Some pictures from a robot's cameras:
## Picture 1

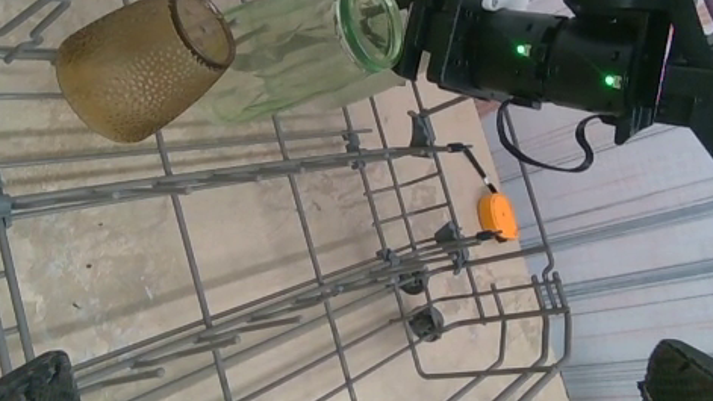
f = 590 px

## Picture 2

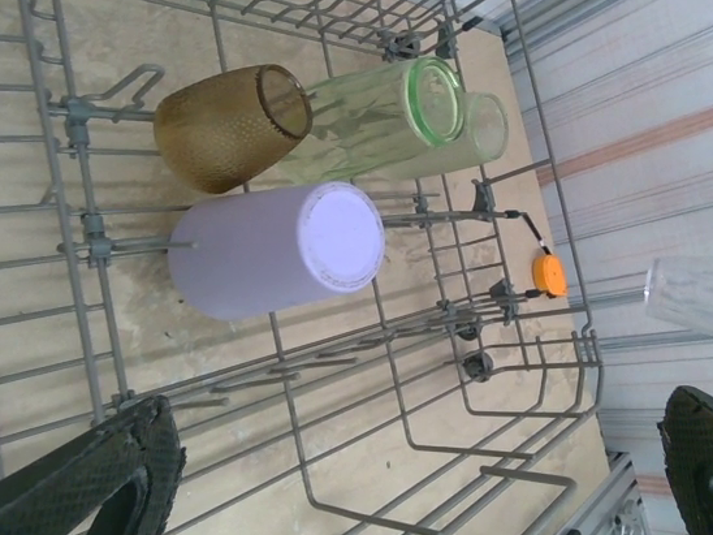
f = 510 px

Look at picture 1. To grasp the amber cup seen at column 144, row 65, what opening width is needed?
Around 6.6 centimeters
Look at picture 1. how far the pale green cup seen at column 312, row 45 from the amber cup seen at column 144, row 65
Around 9.7 centimeters
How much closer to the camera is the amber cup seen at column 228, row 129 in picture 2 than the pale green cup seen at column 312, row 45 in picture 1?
4.8 centimeters
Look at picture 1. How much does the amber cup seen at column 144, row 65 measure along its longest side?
Around 9.9 centimeters
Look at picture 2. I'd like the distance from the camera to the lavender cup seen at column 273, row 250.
Around 26.0 centimeters
